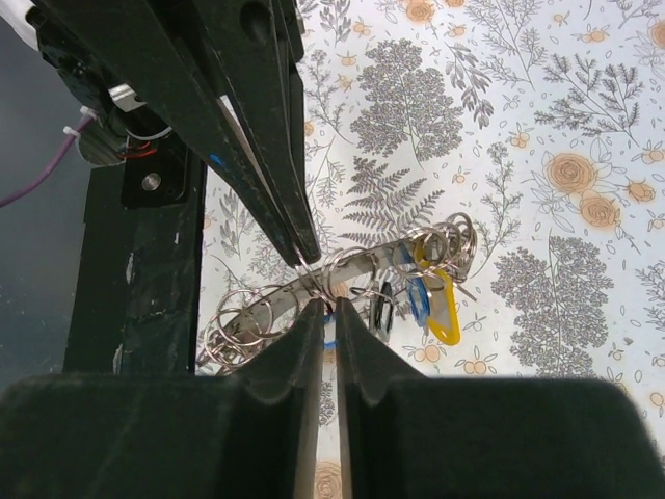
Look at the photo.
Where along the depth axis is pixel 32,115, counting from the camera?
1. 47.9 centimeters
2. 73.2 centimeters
1.
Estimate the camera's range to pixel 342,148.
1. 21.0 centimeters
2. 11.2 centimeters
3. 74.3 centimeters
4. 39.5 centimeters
4.
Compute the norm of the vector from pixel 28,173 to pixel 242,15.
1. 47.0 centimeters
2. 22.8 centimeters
1.
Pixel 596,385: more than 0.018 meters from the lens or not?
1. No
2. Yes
2.
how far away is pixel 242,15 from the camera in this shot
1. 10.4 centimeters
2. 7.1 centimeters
1.
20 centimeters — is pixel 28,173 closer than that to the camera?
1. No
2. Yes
1.
